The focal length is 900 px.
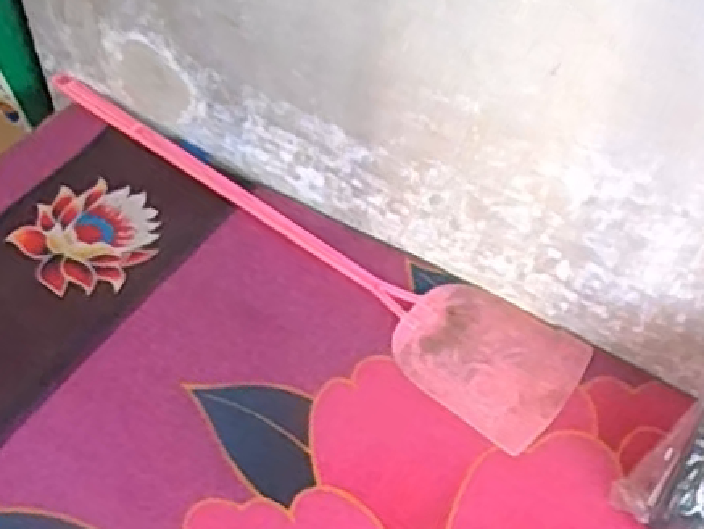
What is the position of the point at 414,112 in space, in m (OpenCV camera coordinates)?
(0.056, -0.134, 0.794)

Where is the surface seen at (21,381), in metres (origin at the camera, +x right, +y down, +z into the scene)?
(-0.302, 0.107, 0.821)

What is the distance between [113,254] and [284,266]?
0.583 feet

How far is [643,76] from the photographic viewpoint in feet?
2.12

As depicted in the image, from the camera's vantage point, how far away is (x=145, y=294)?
0.90m

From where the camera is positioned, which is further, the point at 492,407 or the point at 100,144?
the point at 100,144

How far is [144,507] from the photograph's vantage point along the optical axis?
753mm

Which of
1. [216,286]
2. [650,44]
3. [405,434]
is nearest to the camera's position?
[650,44]

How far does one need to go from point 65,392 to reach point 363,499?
290 mm

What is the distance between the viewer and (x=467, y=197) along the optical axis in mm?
834

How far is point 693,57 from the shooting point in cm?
61.6

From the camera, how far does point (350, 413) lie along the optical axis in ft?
2.64

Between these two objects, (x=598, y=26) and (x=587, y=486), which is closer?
(x=598, y=26)

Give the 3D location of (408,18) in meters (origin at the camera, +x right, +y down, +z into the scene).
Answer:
(0.046, -0.200, 0.732)

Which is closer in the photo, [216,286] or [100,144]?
[216,286]

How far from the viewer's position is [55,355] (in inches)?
33.10

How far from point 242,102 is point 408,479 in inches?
16.39

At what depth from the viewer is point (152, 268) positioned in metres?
0.92

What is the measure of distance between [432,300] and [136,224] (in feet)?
1.06

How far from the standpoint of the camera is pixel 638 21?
621mm

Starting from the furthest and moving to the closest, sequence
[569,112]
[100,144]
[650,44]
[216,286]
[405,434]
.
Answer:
[100,144] → [216,286] → [405,434] → [569,112] → [650,44]

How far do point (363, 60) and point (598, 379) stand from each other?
0.37 meters

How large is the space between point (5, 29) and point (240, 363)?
53.0cm
